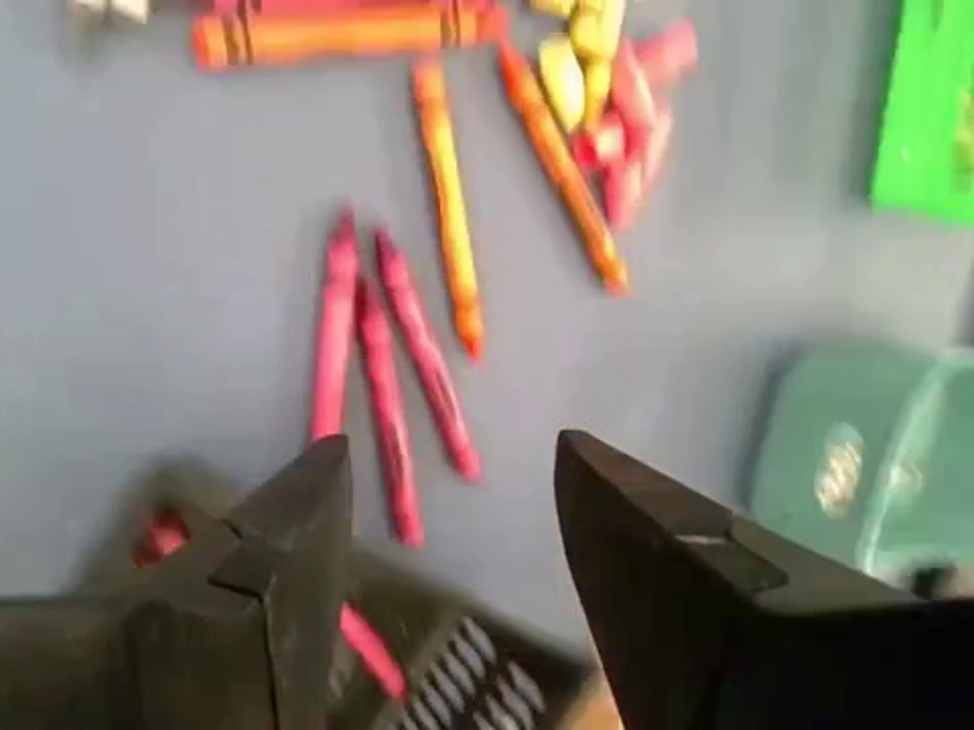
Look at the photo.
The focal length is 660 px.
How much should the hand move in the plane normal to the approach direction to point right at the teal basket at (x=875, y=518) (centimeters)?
Go 17.0 cm right and 8.4 cm down.
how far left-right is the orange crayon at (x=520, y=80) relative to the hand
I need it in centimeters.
Looks like 2.8 cm right.
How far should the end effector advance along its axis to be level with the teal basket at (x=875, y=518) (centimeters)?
That'd be 11.3 cm.
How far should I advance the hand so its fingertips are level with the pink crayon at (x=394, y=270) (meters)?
About 0.097 m, forward only.
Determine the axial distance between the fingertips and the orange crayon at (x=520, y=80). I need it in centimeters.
11.9 cm.
